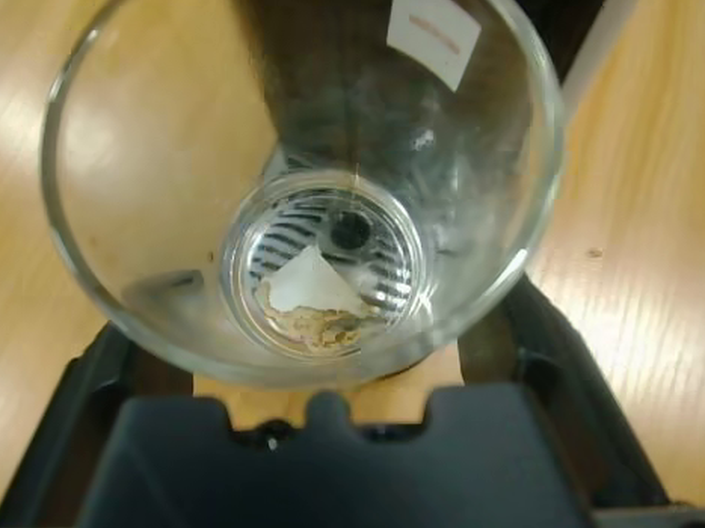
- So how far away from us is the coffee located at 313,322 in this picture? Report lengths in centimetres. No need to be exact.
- Depth: 14 cm.
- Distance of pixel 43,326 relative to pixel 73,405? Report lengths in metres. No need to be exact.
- ~0.13 m
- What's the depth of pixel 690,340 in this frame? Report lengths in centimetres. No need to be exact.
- Looks like 16 cm.
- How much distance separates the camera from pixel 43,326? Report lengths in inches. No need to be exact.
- Roughly 7 in.
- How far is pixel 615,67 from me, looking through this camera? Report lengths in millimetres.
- The depth is 208 mm.
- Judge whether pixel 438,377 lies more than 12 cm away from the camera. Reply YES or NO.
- YES
